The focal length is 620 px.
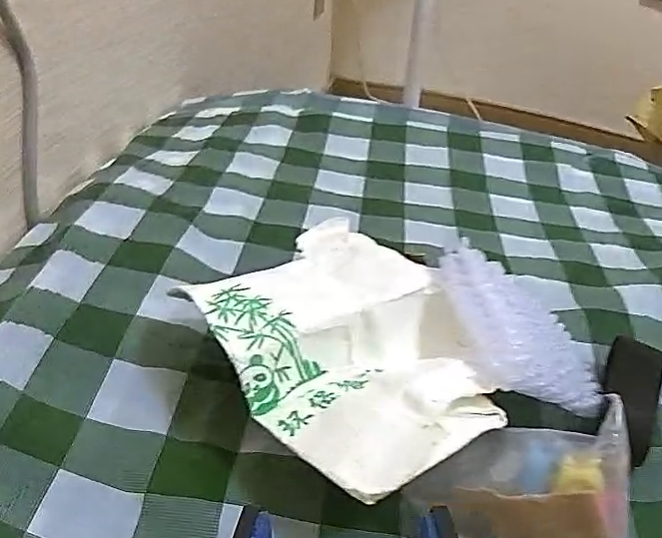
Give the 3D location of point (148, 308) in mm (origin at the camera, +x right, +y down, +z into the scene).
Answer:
(-81, 16, 264)

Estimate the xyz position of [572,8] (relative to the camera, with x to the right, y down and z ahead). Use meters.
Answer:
(0.576, -0.660, 1.336)

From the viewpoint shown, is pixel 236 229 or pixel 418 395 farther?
pixel 236 229

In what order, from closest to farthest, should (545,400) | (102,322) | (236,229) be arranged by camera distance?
(545,400)
(102,322)
(236,229)

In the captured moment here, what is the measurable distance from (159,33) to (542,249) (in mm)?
359

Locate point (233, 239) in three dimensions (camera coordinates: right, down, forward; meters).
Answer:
(-0.054, -0.017, 0.338)

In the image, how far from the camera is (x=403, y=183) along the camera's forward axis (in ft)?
1.409

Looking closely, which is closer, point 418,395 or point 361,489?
point 361,489

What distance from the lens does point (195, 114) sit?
0.511 m

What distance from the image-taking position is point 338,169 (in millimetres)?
436

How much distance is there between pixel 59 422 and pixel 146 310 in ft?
0.234

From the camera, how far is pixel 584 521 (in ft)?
0.536

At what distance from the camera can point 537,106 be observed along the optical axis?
4.858 feet

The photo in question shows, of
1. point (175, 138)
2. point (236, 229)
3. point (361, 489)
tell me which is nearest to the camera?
point (361, 489)

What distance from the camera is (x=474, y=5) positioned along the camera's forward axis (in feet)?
4.491

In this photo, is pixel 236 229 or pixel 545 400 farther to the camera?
pixel 236 229

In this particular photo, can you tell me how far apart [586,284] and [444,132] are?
0.209 metres

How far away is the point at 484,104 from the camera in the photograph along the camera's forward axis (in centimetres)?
149.0

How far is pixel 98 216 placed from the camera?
31.8 centimetres

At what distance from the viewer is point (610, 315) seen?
29.6 cm

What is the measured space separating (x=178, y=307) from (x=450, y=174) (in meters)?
0.250

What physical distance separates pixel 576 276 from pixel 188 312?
214mm

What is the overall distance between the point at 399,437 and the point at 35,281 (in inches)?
7.27
